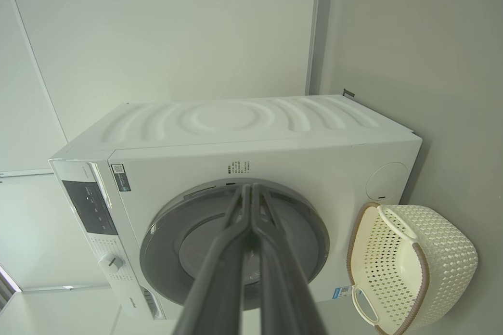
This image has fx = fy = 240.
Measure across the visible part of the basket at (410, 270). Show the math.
True size ≈ 29.6 cm
Endpoints: (347, 267), (473, 274)
Size in the image = √((473 − 347)² + (274 − 267)²) = 126 px
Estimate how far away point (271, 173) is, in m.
0.502
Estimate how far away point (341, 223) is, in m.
0.609
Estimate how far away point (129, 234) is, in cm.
53.5
